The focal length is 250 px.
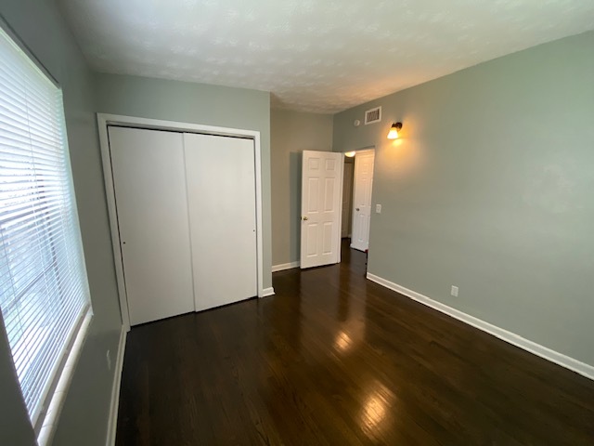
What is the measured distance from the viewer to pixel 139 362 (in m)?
2.04

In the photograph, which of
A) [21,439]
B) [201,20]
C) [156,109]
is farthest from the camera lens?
[156,109]

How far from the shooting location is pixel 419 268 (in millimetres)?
3035

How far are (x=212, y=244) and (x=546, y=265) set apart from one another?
3.11 m

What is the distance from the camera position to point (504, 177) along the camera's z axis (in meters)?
2.24

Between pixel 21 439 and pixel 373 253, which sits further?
pixel 373 253

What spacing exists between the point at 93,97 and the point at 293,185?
2.61 meters

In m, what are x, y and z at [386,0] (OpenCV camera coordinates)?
(0.51, -1.26, 1.42)

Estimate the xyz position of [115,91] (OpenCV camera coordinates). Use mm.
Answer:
(-1628, -1178, 2246)

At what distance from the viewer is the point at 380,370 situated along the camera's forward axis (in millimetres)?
1956

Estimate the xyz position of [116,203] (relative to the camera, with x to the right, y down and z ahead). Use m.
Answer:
(-1.69, -0.18, 2.34)

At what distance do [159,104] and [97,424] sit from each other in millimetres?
2452

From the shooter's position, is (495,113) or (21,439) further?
(495,113)

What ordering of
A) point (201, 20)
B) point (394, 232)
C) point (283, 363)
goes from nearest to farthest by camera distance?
point (201, 20) → point (283, 363) → point (394, 232)

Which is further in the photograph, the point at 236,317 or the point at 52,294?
the point at 236,317

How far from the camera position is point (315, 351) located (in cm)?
216

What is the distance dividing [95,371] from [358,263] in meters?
3.88

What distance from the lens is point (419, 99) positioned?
282 centimetres

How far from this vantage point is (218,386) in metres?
1.80

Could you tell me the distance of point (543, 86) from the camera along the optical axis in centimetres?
198

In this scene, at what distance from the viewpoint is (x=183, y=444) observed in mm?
1408

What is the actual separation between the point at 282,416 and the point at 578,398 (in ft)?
6.64

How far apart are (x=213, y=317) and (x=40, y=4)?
2.59 meters
